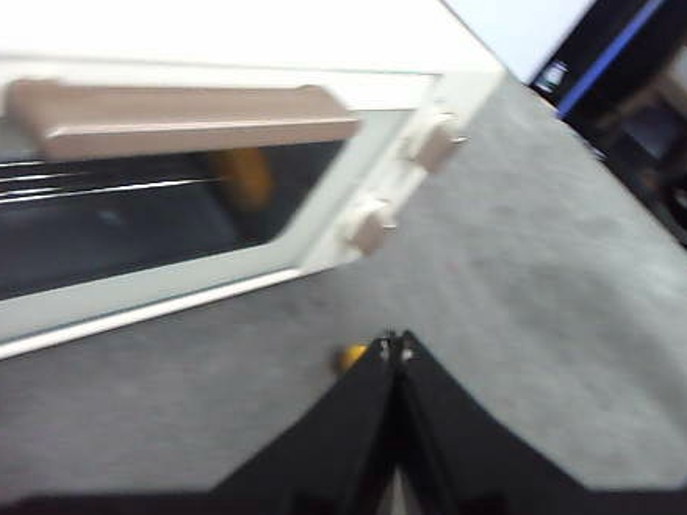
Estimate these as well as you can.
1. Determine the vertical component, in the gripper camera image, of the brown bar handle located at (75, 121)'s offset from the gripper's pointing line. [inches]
up: 1.0 inches
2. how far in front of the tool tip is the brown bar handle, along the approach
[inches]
~3.7 inches
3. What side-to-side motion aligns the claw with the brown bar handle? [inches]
left: 3.6 inches
